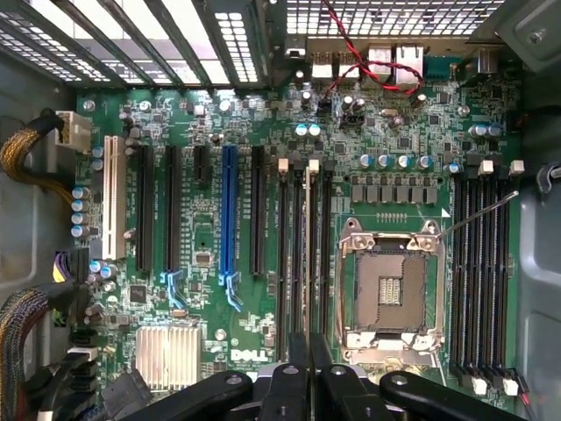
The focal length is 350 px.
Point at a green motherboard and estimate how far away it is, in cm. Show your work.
Location: (396, 171)
Edges: (89, 232), (517, 239)
Apparent span = sqrt((517 - 89)**2 + (239 - 232)**2) = 428 px
Actual span ~ 30.9 cm
Depth = focal length * actual span / apparent span = 350 * 30.9 / 428 = 25.3 cm
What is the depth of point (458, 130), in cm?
24.5
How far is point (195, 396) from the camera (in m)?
0.085
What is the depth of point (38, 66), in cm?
21.5
